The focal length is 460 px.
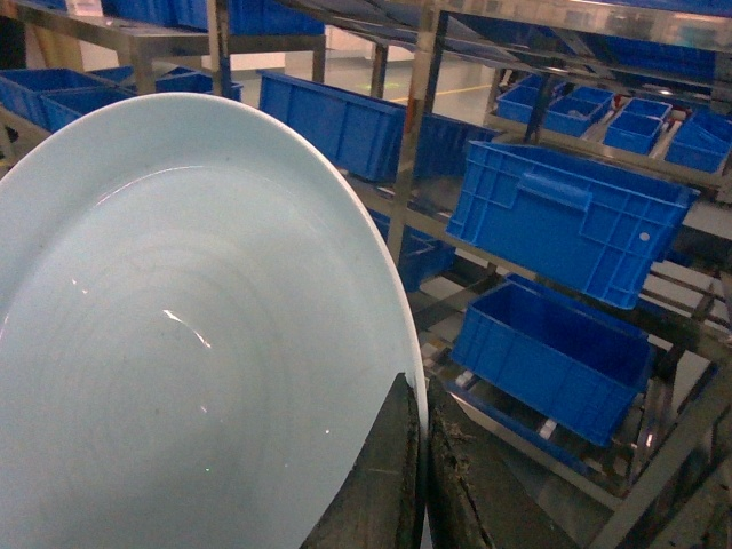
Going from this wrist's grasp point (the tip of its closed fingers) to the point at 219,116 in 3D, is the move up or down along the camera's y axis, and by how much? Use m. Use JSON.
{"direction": "up", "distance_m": 0.069}

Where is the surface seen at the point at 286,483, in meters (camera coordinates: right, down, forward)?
(-0.021, 0.050, 0.115)

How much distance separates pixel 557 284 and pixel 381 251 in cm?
76.3

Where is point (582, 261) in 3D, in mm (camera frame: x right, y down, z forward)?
(322, -36, 696)

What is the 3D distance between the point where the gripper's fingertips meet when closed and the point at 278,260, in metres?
0.052

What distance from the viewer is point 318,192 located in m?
0.117

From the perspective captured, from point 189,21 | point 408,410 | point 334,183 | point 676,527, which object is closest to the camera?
point 408,410

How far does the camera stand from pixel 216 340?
132 mm

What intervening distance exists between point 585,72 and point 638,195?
64.0 centimetres

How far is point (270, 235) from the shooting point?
0.422 feet

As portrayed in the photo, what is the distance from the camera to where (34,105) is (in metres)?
1.973

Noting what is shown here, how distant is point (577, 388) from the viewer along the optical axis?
3.425ft

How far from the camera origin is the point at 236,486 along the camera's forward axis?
120 millimetres

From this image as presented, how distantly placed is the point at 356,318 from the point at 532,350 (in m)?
1.052

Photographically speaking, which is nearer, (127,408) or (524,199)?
(127,408)

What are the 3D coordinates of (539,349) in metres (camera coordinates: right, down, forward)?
(0.392, 0.150, 1.069)

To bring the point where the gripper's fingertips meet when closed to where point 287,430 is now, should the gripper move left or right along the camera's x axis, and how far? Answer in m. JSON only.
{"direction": "left", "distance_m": 0.030}

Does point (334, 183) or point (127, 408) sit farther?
point (127, 408)

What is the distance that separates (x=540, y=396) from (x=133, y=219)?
43.83 inches

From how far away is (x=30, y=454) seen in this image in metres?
0.136

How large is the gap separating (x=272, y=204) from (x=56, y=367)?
87 mm

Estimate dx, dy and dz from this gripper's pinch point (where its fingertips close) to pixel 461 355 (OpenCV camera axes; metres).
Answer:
(0.229, 0.162, 1.110)

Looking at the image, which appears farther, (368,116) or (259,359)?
(368,116)

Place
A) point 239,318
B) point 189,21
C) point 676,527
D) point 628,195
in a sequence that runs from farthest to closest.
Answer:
1. point 189,21
2. point 676,527
3. point 628,195
4. point 239,318

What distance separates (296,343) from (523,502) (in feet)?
0.233

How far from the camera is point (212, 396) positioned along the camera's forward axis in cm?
12.8

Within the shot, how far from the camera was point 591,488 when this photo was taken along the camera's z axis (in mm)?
979
